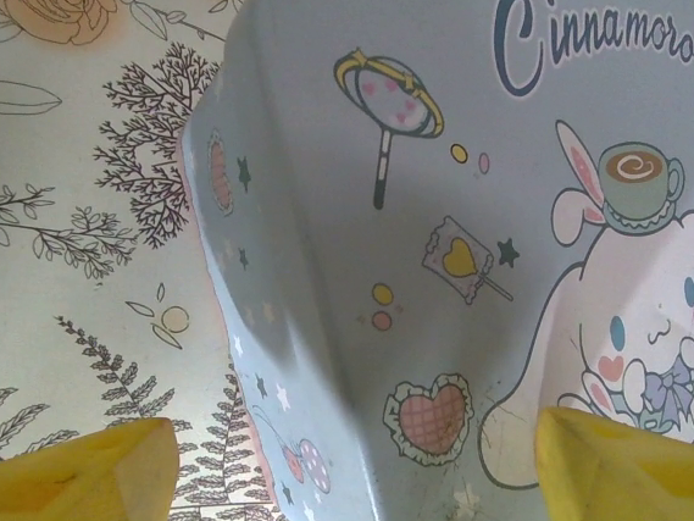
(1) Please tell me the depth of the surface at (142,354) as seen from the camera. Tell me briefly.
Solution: The estimated depth of the surface at (142,354) from the camera is 126mm.
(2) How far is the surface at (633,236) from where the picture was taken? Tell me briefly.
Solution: The surface at (633,236) is at a depth of 114mm.
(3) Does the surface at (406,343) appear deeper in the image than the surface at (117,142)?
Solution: no
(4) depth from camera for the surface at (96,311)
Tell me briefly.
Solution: The camera sees the surface at (96,311) at a depth of 122mm.
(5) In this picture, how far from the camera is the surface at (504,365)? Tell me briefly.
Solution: The depth of the surface at (504,365) is 93mm.
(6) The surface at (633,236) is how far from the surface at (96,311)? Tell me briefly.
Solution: The 3D distance between the surface at (96,311) and the surface at (633,236) comes to 135mm.
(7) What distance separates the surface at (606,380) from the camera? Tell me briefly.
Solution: The surface at (606,380) is at a depth of 108mm.
